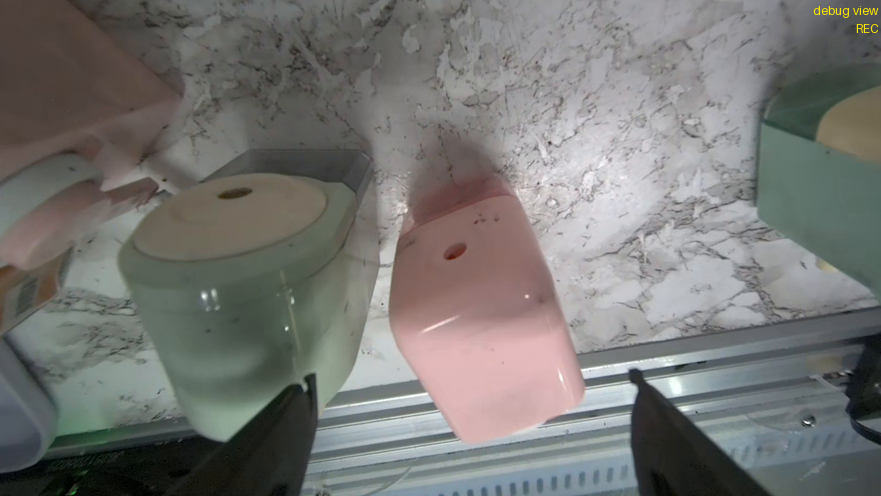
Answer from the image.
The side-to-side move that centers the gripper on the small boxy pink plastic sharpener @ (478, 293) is 0.4 cm right.
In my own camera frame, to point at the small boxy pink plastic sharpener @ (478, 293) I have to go up.
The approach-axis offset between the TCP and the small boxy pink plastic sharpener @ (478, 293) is 1.7 cm.
